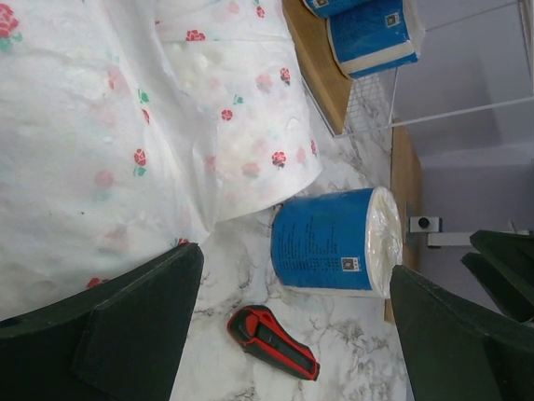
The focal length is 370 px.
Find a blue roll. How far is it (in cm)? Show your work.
Position in the image: (376, 36)
Edges: (332, 48), (420, 24)
Apparent span = √((420 - 332)² + (48 - 24)²) = 91 px
True span ≈ 12.1 cm
Distance from the camera = focal length · true span / apparent span = 370 · 12.1 / 91 = 49.2 cm
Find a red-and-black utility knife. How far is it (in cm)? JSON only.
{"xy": [253, 326], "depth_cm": 31.1}
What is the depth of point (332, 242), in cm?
33.6
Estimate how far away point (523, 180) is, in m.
0.862
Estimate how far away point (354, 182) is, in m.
0.583
